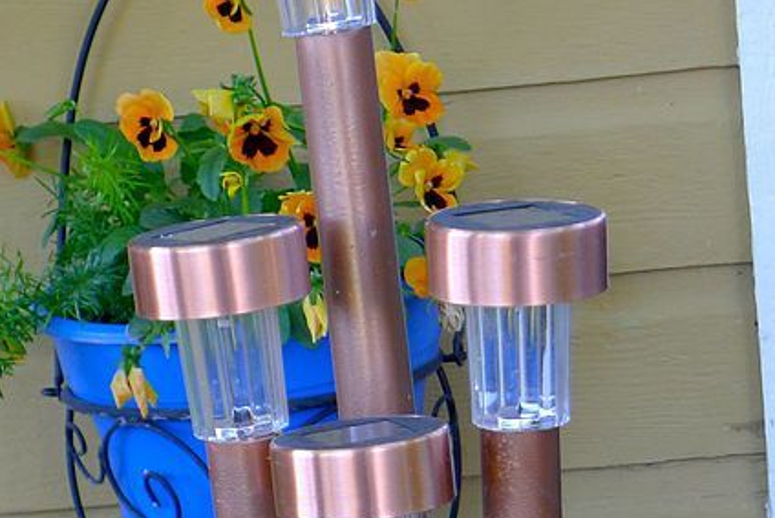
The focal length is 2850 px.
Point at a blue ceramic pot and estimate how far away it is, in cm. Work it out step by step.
Pixel: (180, 456)
Endpoints: (110, 478), (439, 354)
Span in the image = √((439 - 110)² + (478 - 354)²) = 352 px
Real span ≈ 18.5 cm
Distance from the camera = focal length · real span / span in the image = 2850 · 18.5 / 352 = 149.8 cm
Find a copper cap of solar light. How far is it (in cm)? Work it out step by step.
Pixel: (362, 471)
Endpoints: (273, 482), (450, 460)
Span in the image = √((450 - 273)² + (482 - 460)²) = 178 px
Real span ≈ 5.7 cm
Distance from the camera = focal length · real span / span in the image = 2850 · 5.7 / 178 = 91.3 cm
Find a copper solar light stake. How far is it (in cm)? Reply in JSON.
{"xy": [353, 191], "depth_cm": 97.7}
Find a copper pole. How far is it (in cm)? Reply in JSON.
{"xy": [377, 396], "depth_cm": 99.2}
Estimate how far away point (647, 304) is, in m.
1.627
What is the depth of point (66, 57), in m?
1.601
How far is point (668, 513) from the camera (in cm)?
166.2
